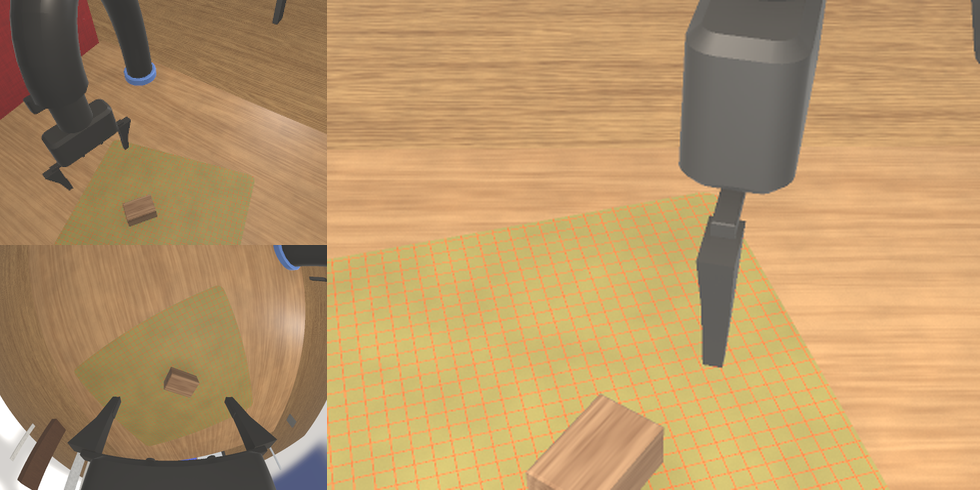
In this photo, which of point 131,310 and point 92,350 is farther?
point 92,350

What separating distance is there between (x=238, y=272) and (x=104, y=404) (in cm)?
42.0

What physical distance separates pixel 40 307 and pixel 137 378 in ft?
0.963

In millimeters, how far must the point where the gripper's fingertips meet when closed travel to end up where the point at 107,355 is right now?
182

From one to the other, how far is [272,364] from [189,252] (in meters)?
0.315

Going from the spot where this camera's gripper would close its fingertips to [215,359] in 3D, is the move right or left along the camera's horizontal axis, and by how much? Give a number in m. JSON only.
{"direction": "right", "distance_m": 0.096}

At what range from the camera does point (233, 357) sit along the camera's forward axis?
25.6cm

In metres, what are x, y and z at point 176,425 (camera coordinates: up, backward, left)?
(-0.159, -0.346, -0.035)

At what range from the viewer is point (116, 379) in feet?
0.913

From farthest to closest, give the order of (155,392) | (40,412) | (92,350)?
(40,412), (155,392), (92,350)

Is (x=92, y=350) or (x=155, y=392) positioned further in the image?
(x=155, y=392)

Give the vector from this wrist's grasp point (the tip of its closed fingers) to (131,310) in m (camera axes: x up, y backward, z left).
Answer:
(0.133, -0.085, 0.066)

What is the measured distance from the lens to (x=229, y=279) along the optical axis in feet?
0.612

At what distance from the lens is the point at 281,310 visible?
0.203 meters

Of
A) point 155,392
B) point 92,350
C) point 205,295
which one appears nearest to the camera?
point 205,295

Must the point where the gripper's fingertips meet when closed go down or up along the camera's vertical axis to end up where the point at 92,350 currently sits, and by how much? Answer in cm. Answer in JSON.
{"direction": "up", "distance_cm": 6.9}

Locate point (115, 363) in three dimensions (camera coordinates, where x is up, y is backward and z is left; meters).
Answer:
(0.009, -0.260, 0.098)

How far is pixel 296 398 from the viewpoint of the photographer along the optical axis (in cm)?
149.4

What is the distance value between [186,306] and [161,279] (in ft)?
0.213

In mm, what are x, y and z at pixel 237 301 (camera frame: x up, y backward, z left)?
(125, -204, -140)

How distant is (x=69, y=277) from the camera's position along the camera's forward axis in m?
0.175

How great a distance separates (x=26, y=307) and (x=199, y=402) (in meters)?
1.895

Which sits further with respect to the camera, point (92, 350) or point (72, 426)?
point (72, 426)

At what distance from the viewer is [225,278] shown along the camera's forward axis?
186 mm

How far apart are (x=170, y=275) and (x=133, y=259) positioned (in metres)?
0.072

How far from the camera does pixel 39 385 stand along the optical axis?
1.305 m

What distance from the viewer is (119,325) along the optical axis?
22.7cm
